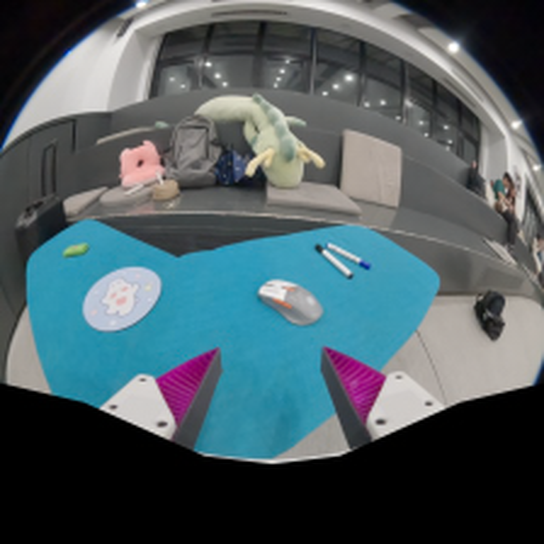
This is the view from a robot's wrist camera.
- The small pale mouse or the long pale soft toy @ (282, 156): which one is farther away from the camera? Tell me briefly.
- the long pale soft toy
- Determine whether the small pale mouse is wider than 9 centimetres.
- no
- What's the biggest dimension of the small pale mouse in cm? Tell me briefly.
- Approximately 11.5 centimetres.
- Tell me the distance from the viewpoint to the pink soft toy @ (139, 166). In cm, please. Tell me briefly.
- It's roughly 103.0 centimetres from the lens.
